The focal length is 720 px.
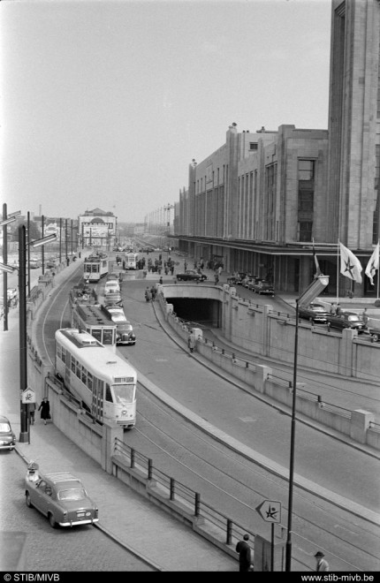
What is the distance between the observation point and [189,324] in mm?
79438

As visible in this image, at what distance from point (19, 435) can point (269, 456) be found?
10.4 m

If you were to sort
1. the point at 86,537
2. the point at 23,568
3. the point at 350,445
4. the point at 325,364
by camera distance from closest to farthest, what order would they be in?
the point at 23,568
the point at 86,537
the point at 350,445
the point at 325,364

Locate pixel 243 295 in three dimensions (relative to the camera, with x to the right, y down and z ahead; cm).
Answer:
(555, 41, 7450)

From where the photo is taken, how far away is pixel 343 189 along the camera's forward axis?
7375 cm

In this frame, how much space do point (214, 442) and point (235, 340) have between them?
41.0 m

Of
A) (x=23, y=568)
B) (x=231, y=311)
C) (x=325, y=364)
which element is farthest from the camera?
(x=231, y=311)

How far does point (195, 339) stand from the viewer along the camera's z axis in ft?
164

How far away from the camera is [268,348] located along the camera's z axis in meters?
60.1

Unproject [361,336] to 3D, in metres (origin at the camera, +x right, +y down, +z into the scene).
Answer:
(11.58, 3.02, 48.62)

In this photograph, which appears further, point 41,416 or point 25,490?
point 41,416

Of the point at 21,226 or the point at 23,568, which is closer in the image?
the point at 23,568

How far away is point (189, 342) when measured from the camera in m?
50.0

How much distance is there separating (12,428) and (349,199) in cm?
5025

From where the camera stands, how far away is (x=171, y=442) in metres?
28.7

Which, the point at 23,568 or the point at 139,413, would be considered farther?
the point at 139,413

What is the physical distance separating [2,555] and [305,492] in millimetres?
13213

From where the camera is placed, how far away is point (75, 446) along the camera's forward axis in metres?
29.4

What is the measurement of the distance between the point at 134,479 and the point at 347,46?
6066cm

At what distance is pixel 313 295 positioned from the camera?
1969cm

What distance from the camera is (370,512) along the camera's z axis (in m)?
22.5

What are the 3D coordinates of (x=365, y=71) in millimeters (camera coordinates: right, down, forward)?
(17476, -21878, 71562)

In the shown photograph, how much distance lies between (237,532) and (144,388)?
20.5 m
